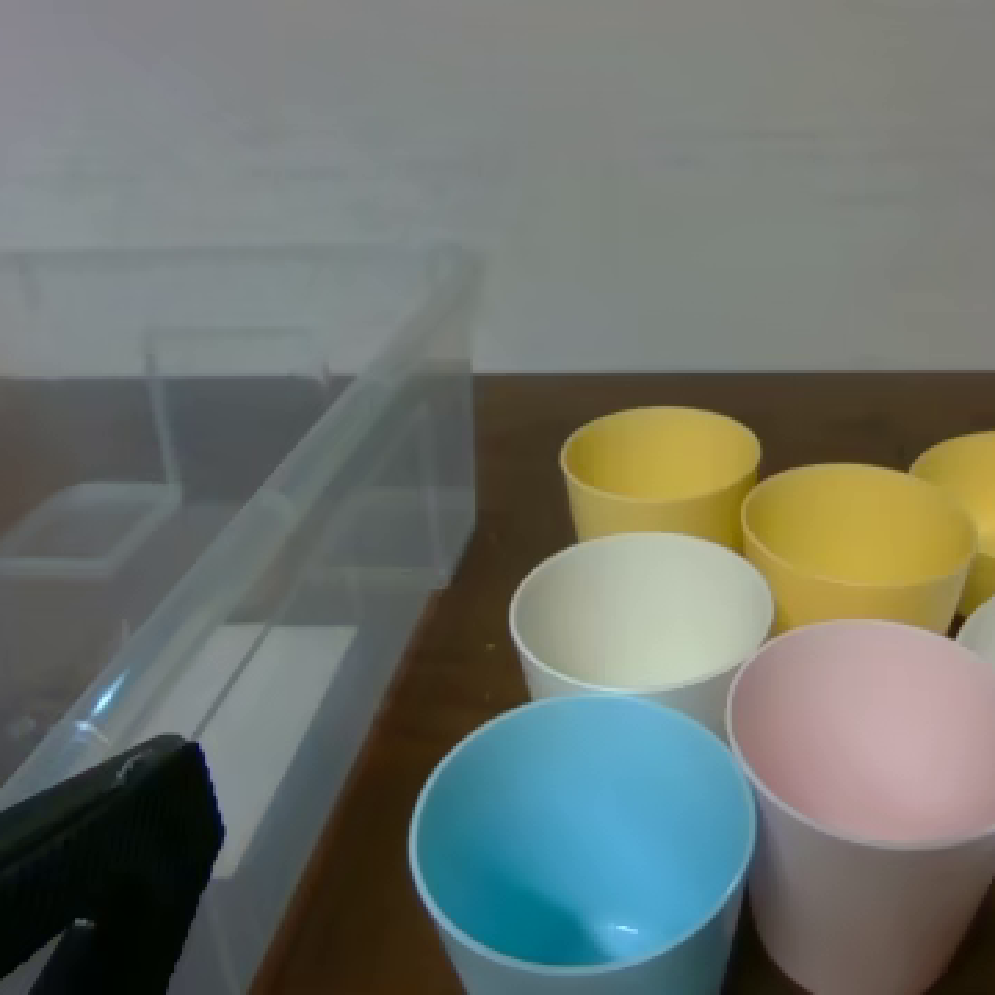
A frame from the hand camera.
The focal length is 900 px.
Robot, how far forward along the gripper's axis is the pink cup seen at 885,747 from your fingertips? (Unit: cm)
13.6 centimetres more.
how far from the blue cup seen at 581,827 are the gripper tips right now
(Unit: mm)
About 164 millimetres.
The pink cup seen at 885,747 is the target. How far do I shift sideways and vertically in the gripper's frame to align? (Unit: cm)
The gripper should go 7.4 centimetres to the right and 10.5 centimetres down.
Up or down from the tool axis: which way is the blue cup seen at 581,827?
For pointing at the blue cup seen at 581,827, the required vertical shift in the gripper's own frame is down.
